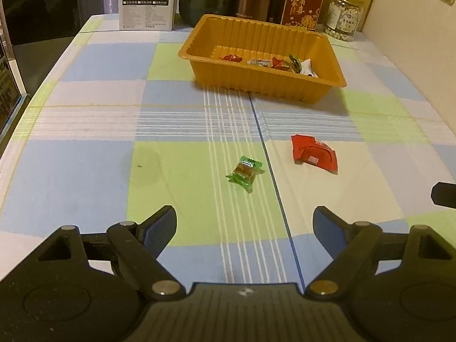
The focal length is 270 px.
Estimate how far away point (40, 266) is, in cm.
5.6
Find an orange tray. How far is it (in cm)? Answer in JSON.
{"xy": [216, 75], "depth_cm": 43.2}
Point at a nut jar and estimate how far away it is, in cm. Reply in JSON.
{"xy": [345, 15], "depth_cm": 66.6}
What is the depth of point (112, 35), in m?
0.54
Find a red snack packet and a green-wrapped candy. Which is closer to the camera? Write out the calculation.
Red snack packet: at (313, 154), depth ≈ 35.8 cm
Green-wrapped candy: at (244, 173), depth ≈ 32.4 cm
Depths: 32.4 < 35.8
Closer: green-wrapped candy
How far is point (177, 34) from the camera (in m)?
0.58
